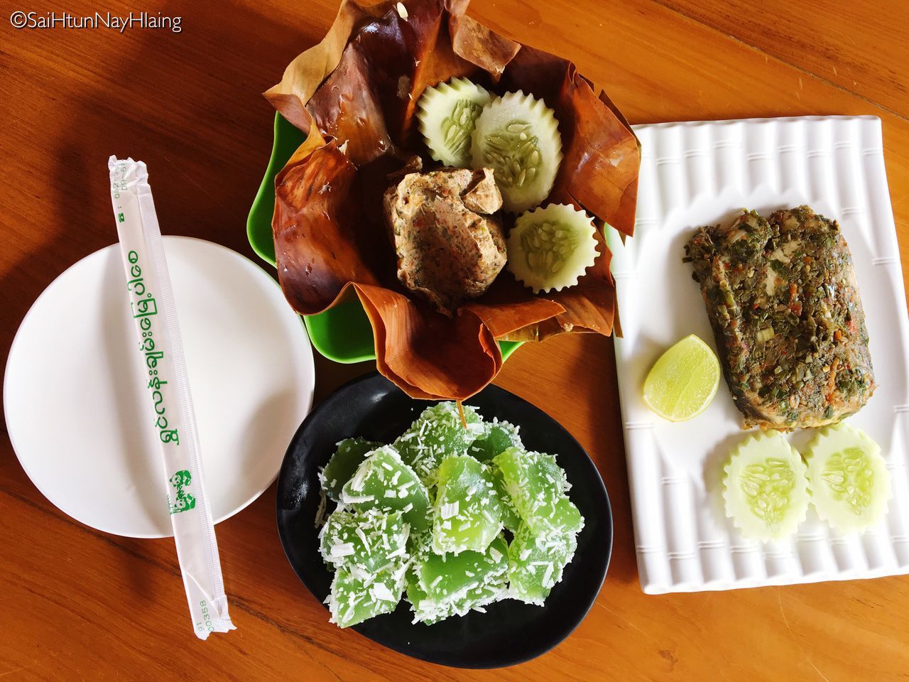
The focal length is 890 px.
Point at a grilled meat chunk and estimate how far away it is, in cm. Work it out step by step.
Pixel: (785, 317)
Edge pixels: (749, 212), (824, 425)
Size in the image = sqrt((824 - 749)^2 + (425 - 212)^2) = 226 px
Physical size: about 12.0 cm
Distance from the camera = focal length * physical size / size in the image = 890 * 12.0 / 226 = 47.3 cm
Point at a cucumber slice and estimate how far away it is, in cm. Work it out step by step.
Pixel: (518, 148)
Edge pixels: (508, 93), (529, 207)
Size in the image = sqrt((529 - 508)^2 + (207 - 93)^2) = 116 px
Physical size: about 5.2 cm
Distance from the camera = focal length * physical size / size in the image = 890 * 5.2 / 116 = 39.9 cm
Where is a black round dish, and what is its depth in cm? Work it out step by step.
Pixel: (471, 629)
Edge pixels: (294, 435), (585, 610)
Size in the image = sqrt((585 - 294)^2 + (610 - 435)^2) = 340 px
Physical size: about 17.3 cm
Distance from the camera = focal length * physical size / size in the image = 890 * 17.3 / 340 = 45.3 cm
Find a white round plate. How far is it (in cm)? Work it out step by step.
Pixel: (113, 400)
Edge pixels: (12, 438), (304, 334)
Size in the image = sqrt((304 - 12)^2 + (438 - 334)^2) = 310 px
Physical size: about 15.4 cm
Distance from the camera = focal length * physical size / size in the image = 890 * 15.4 / 310 = 44.2 cm
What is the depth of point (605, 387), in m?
0.485
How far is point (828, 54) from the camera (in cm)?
50.1
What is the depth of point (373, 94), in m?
0.408
